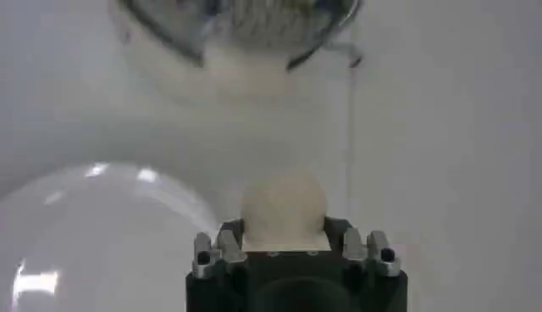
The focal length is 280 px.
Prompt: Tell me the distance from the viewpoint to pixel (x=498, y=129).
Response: Roughly 30 in.

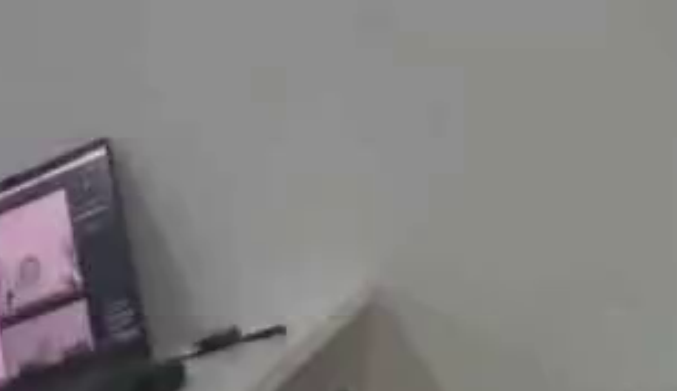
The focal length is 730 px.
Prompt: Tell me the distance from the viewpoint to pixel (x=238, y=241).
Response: Roughly 33 in.

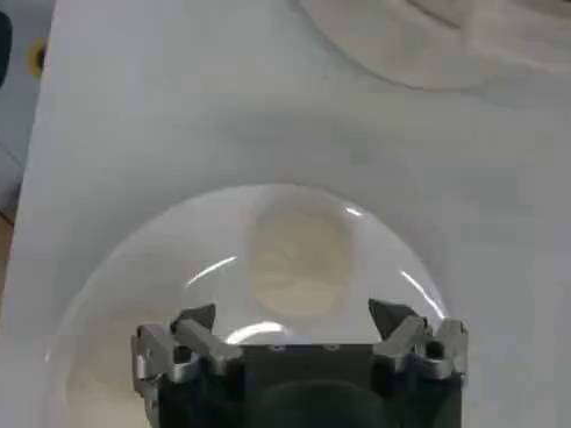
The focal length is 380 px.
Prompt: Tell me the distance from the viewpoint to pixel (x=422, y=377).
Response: Roughly 5 in.

